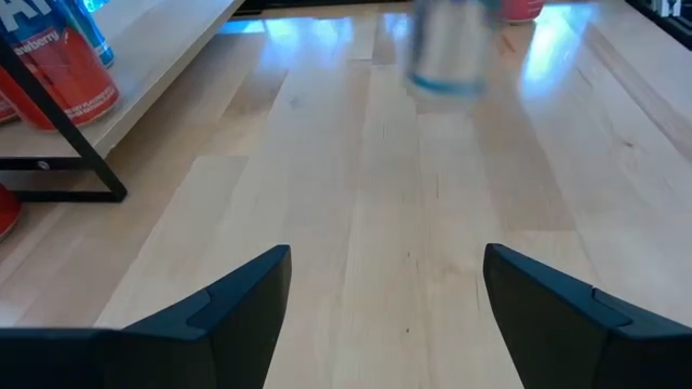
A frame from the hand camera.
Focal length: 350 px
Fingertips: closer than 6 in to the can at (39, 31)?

no

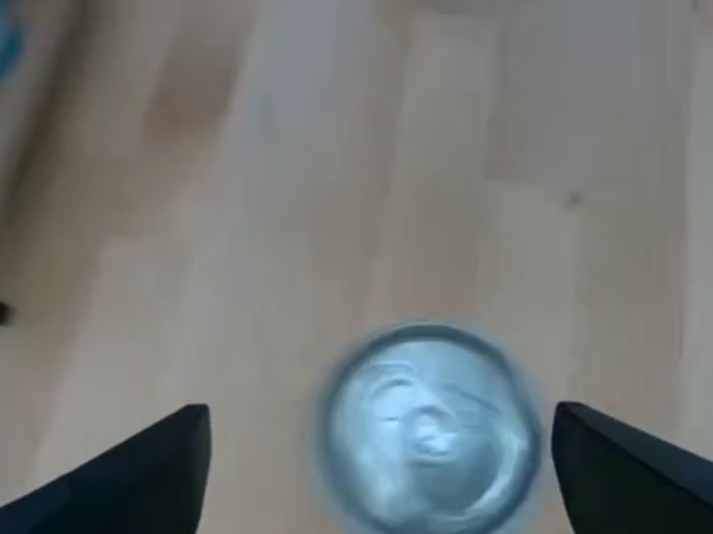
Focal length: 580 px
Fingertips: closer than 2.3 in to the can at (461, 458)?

no

